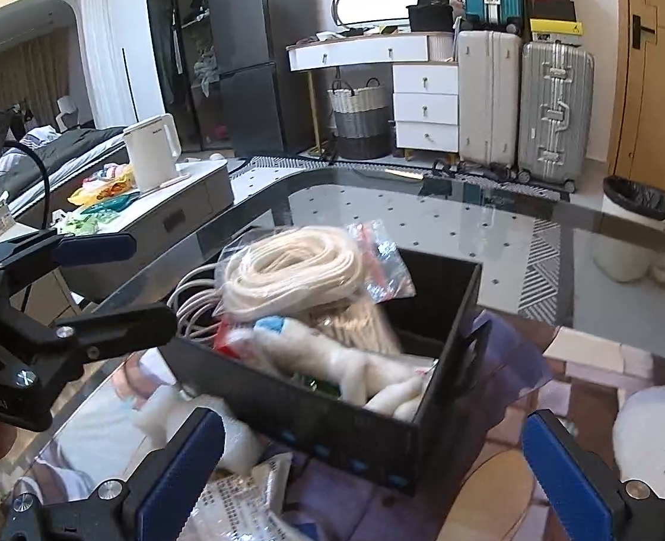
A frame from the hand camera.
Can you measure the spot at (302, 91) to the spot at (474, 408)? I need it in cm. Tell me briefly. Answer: Close to 233 centimeters.
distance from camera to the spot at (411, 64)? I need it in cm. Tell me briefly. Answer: I'd say 161 centimeters.
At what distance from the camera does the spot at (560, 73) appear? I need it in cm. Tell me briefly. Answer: Roughly 121 centimeters.
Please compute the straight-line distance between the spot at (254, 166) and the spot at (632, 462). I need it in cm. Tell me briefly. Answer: 236 centimeters or so.
